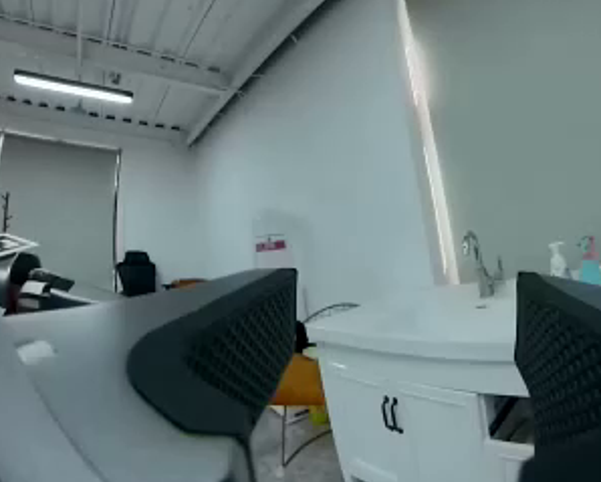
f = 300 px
The depth of the spot at pixel (x=287, y=1) is 1.9 meters.
The camera is separated from the sink at (x=426, y=329) by 0.9 meters.
The spot at pixel (x=331, y=259) lies at a distance from the sink at (x=426, y=329) of about 1.0 meters.
The spot at pixel (x=150, y=228) and the spot at pixel (x=287, y=1) are 3.5 meters apart.
From the camera's viewpoint, the closer of the spot at pixel (x=150, y=228) and the spot at pixel (x=331, y=259) is the spot at pixel (x=331, y=259).
The scene depth at the spot at pixel (x=390, y=335) is 0.9 meters.
The spot at pixel (x=168, y=283) has a depth from the camera of 4.4 meters.
